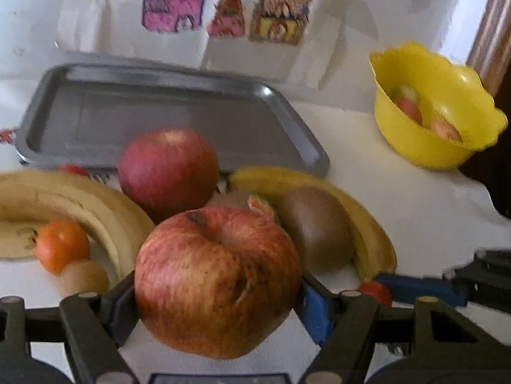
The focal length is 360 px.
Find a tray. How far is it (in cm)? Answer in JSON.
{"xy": [84, 113], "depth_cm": 35.0}
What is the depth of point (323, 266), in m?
0.230
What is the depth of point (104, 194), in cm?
21.7
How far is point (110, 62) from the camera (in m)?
0.415
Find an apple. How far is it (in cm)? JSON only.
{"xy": [217, 282], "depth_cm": 11.0}
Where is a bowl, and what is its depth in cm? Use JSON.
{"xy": [451, 91], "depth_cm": 47.8}
